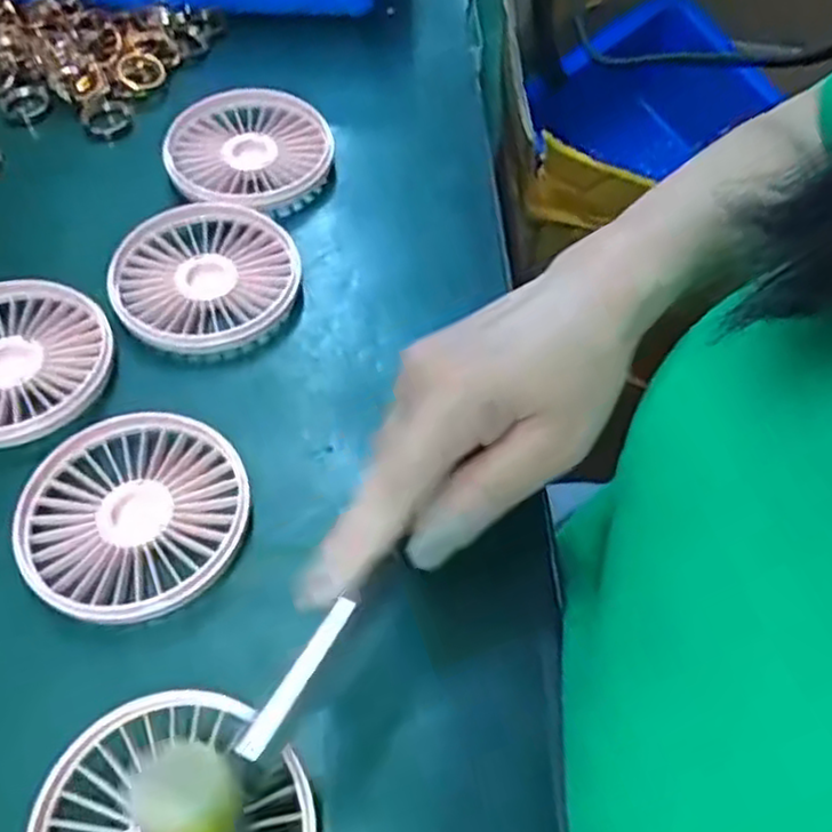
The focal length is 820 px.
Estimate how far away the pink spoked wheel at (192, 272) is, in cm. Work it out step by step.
Endpoints: (106, 280), (301, 280)
Physical size: about 9.5 cm
Size in pixels = 301 - 106 = 195 px
Distance from the camera = focal length * physical size / size in pixels = 820 * 9.5 / 195 = 39.9 cm
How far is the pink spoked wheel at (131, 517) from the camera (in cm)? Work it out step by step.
Endpoints: (12, 517), (250, 517)
Physical size: about 9.4 cm
Size in pixels = 250 - 12 = 238 px
Distance from the camera = focal length * physical size / size in pixels = 820 * 9.4 / 238 = 32.4 cm
